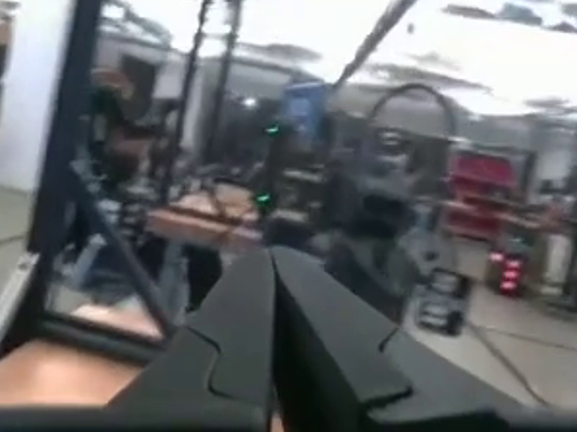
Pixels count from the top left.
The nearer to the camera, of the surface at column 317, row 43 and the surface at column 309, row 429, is the surface at column 309, row 429.
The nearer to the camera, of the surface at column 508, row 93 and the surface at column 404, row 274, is the surface at column 404, row 274.
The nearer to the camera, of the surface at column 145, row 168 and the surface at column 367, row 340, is the surface at column 367, row 340.
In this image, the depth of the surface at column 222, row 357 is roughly seven centimetres.
